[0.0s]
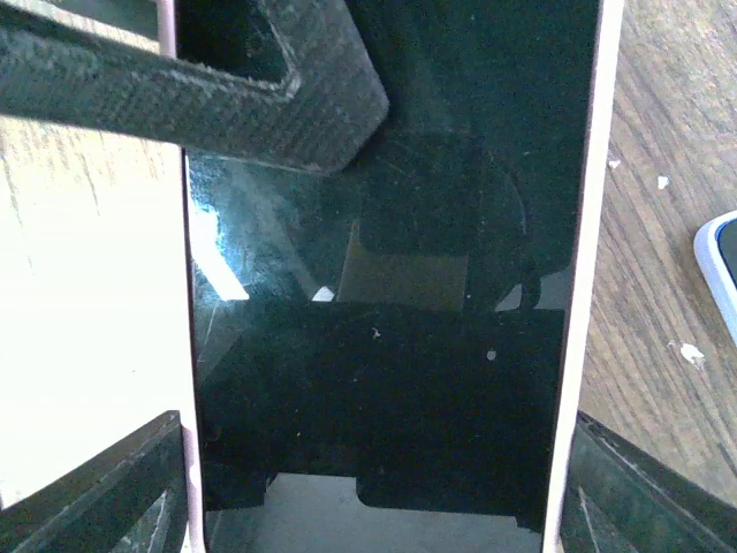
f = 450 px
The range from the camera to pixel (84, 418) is 20.5 centimeters.
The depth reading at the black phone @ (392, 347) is 8.4 centimeters.
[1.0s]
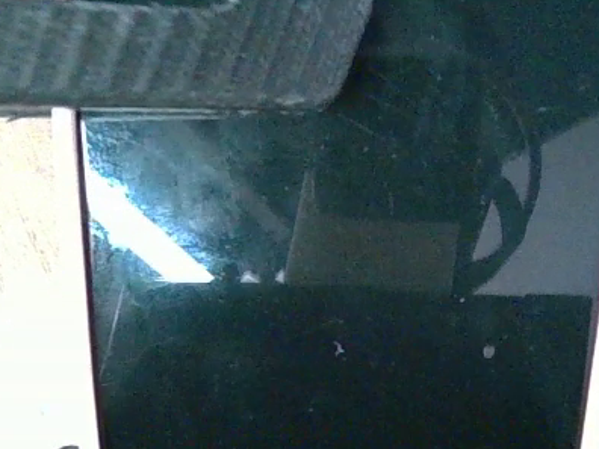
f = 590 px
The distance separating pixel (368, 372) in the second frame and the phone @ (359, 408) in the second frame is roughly 0.6 centimeters.
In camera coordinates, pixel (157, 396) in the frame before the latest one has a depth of 20.5 centimeters.
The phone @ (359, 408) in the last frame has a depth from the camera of 8.3 centimeters.
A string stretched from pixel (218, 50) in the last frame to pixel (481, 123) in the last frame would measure 3.6 centimeters.
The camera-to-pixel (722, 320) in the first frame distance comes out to 19.2 centimeters.
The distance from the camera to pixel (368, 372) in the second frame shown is 8.2 centimeters.
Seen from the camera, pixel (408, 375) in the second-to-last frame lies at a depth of 8.4 centimeters.
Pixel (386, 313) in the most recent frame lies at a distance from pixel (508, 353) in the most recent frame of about 1.8 centimeters.
